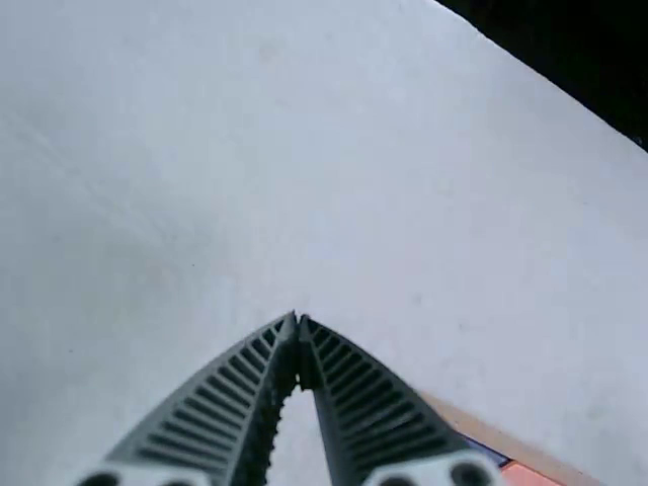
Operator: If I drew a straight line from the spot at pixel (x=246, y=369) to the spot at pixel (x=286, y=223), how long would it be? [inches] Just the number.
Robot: 5.0
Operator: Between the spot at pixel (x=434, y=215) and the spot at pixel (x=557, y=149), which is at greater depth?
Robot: spot at pixel (x=557, y=149)
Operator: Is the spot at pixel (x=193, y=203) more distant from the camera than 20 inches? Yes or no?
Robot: no
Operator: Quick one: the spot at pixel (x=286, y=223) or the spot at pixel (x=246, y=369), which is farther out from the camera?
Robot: spot at pixel (x=286, y=223)
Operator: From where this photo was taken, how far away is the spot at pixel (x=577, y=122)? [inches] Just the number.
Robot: 12.1
